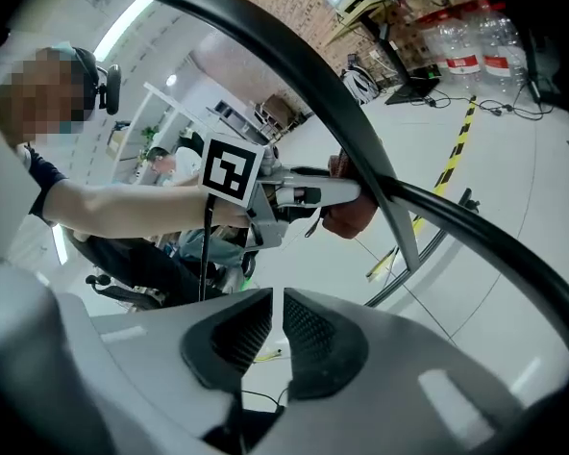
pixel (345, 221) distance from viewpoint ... 20.3 cm
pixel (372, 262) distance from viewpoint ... 48.6 cm
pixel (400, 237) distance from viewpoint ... 21.4 cm
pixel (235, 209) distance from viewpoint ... 20.9 cm
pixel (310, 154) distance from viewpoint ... 149.8 cm
